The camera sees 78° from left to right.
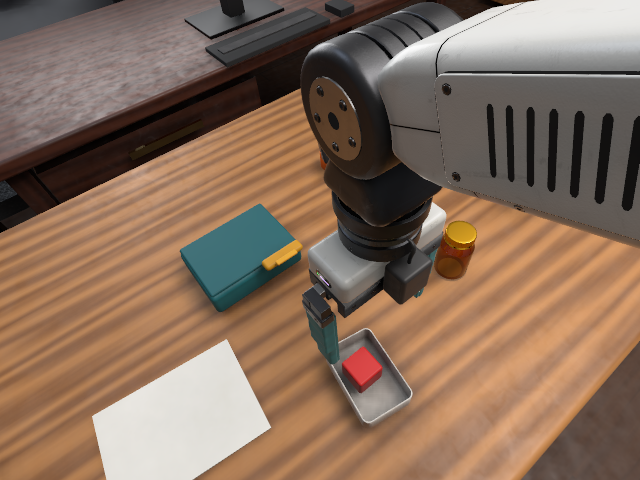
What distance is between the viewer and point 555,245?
28.16 inches

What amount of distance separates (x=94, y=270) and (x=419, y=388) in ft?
2.06

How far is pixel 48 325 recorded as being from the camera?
0.69 meters

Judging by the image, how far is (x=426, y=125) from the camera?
15.7cm

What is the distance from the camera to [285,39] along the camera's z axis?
4.085 ft

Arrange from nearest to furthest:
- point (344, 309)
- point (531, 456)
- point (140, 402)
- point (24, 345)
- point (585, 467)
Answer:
1. point (344, 309)
2. point (531, 456)
3. point (140, 402)
4. point (24, 345)
5. point (585, 467)

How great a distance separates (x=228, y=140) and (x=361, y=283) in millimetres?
787

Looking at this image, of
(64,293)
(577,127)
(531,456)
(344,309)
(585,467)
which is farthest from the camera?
(585,467)

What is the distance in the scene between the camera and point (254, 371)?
612 mm

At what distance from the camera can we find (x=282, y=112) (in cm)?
103.5

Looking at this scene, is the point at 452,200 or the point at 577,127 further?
the point at 452,200

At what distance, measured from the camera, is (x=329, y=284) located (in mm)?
294

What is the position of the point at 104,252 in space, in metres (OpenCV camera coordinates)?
(-0.430, 0.025, 0.783)

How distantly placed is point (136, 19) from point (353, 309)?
1.60 metres

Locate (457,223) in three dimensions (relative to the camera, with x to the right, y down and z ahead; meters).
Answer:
(0.222, -0.027, 0.634)

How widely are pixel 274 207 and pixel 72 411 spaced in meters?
0.49

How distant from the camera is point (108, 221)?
32.87 inches

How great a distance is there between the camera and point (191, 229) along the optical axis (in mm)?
804

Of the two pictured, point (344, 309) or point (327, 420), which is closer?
point (344, 309)

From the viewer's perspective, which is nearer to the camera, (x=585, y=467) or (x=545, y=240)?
(x=545, y=240)

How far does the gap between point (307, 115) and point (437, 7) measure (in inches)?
3.35

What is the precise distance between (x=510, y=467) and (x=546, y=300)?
273 millimetres

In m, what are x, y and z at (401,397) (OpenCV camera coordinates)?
(0.119, 0.229, 0.570)
